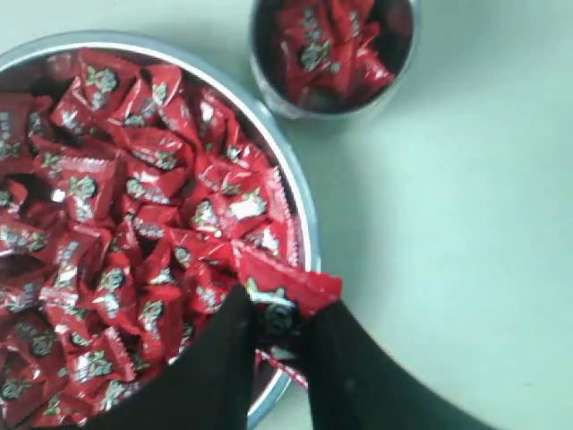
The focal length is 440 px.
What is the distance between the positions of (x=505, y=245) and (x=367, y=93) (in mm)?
119

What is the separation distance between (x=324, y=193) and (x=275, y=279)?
0.523 ft

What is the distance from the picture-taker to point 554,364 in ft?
0.842

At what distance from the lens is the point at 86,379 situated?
0.799 ft

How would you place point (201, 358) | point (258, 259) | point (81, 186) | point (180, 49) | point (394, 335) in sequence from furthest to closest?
point (394, 335) → point (81, 186) → point (180, 49) → point (258, 259) → point (201, 358)

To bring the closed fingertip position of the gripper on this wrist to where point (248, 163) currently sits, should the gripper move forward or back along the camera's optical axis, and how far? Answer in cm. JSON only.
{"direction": "forward", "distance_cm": 11.6}

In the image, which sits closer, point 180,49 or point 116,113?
point 180,49

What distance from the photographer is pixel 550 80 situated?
241 millimetres

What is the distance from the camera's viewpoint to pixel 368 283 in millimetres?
261

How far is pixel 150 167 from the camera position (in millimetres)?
246

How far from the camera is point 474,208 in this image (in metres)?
0.252

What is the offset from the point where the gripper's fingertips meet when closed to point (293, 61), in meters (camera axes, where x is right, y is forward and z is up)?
(0.004, 0.081, 0.093)

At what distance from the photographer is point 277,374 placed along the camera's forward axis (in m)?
0.232

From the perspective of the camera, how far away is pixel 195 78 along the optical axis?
8.81 inches

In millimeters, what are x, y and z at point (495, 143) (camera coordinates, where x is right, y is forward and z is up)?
(117, 247, 29)

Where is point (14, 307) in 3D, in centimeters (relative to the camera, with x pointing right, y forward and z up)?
(-15.0, 24.6, -6.2)

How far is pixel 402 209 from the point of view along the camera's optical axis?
0.837 feet

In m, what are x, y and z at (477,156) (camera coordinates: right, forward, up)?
(0.108, 0.249, 0.022)

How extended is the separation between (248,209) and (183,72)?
0.251 feet

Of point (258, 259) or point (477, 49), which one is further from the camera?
point (477, 49)

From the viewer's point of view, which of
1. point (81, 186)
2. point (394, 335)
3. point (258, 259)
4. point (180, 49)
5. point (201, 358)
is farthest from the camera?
point (394, 335)

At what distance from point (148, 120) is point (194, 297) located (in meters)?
0.102

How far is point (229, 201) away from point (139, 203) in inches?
2.10

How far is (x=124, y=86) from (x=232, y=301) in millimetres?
176

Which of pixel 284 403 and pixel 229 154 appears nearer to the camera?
pixel 229 154

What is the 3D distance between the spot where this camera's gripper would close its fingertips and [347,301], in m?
0.151

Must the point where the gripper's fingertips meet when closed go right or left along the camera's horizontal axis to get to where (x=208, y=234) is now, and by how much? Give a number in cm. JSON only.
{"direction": "left", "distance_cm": 4.3}
